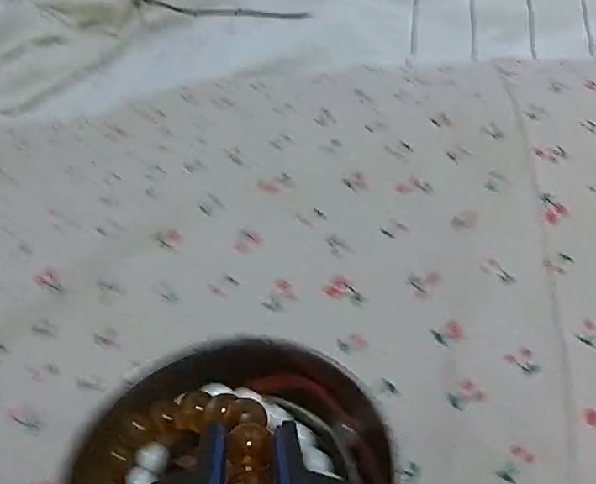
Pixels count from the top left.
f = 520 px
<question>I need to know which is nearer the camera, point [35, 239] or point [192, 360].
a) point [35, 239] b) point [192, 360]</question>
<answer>b</answer>
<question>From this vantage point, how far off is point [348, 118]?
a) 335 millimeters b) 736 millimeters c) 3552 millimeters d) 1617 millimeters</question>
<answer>a</answer>
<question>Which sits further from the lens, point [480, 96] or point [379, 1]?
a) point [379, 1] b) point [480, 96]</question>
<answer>a</answer>
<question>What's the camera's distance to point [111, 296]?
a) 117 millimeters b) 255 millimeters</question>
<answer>b</answer>
